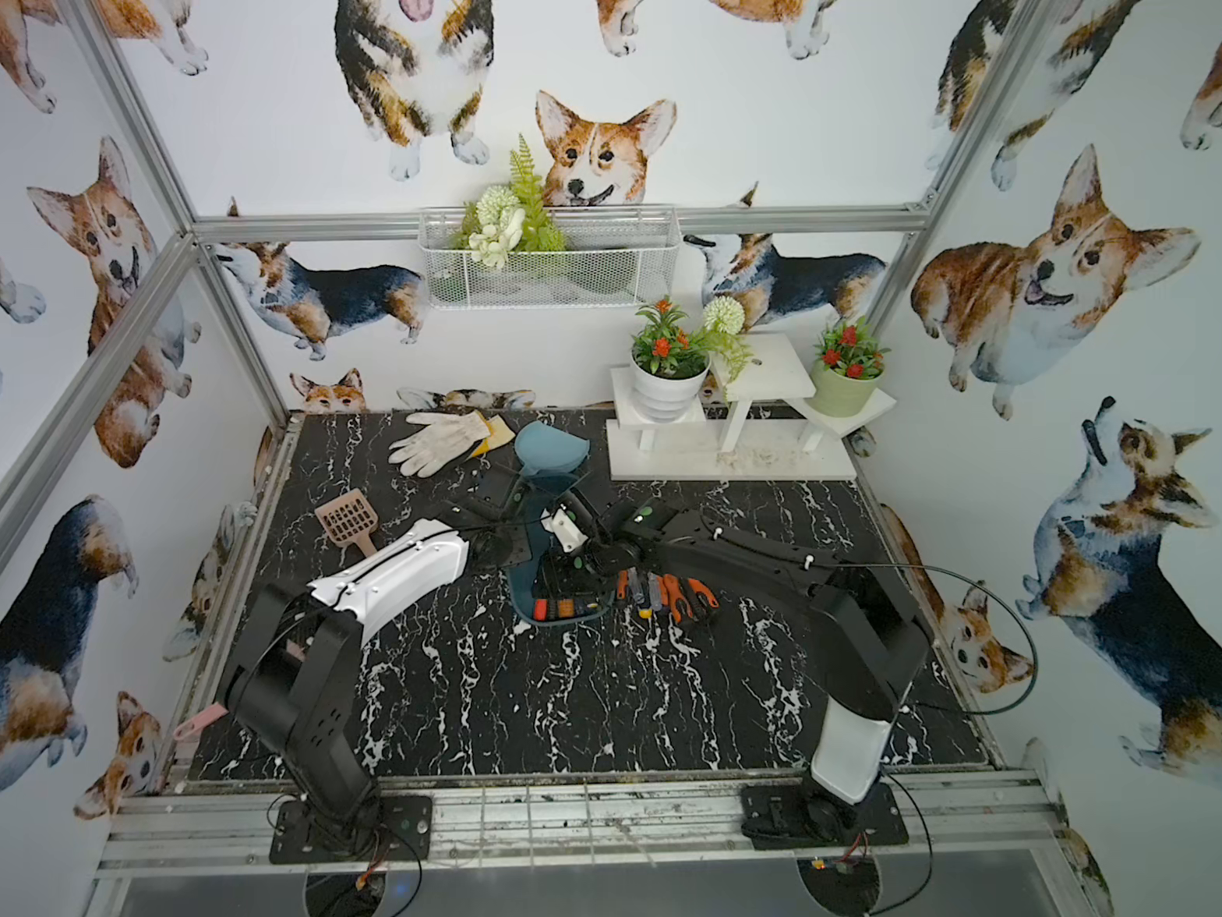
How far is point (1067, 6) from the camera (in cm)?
72.3
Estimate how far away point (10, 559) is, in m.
0.573
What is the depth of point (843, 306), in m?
1.104
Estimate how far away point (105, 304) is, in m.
0.763
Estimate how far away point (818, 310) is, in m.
1.107
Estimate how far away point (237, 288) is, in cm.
103.7
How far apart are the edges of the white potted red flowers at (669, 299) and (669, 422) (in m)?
0.203
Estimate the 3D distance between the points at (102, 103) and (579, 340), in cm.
79.0
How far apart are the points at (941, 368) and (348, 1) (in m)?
1.025
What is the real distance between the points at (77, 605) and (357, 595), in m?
0.446
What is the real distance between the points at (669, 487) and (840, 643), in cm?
64.5
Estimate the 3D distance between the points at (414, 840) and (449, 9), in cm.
106.2
